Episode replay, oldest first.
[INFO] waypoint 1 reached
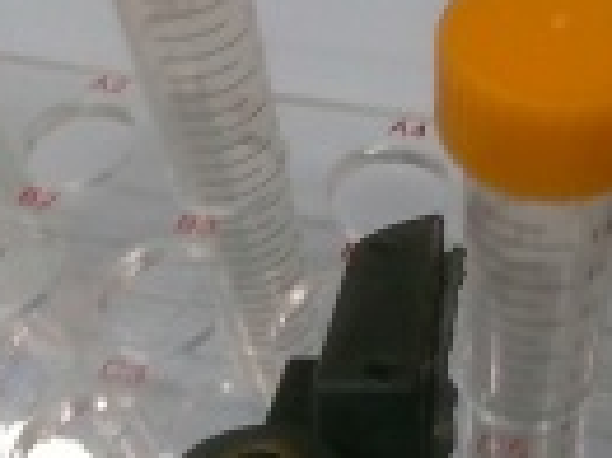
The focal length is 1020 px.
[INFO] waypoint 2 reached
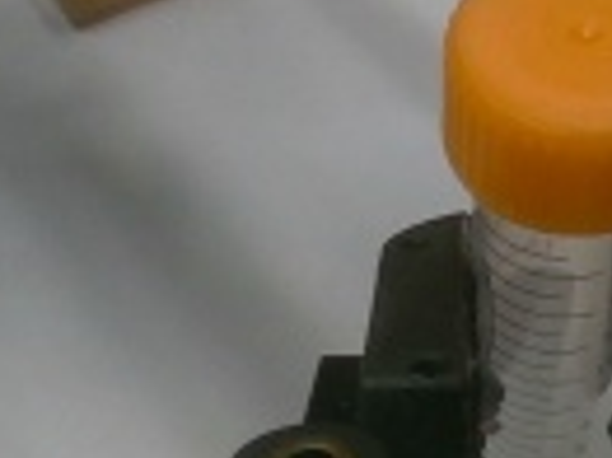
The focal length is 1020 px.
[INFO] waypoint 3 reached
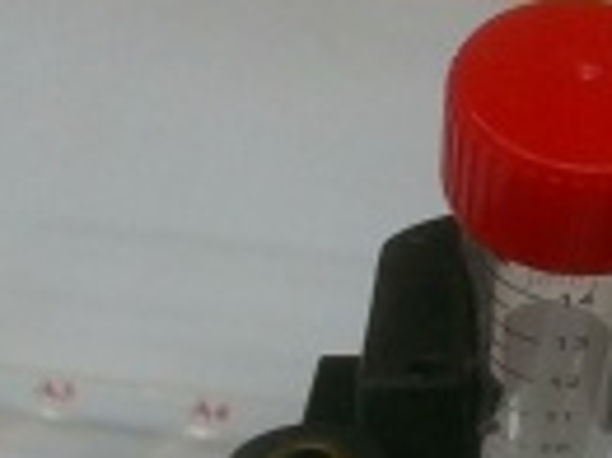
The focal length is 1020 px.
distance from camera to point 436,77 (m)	0.306
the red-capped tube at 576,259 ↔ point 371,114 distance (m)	0.230
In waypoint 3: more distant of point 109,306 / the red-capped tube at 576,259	point 109,306
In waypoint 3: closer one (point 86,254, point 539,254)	point 539,254
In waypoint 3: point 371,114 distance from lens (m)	0.298
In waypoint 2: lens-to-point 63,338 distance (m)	0.254
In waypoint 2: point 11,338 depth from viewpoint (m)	0.256
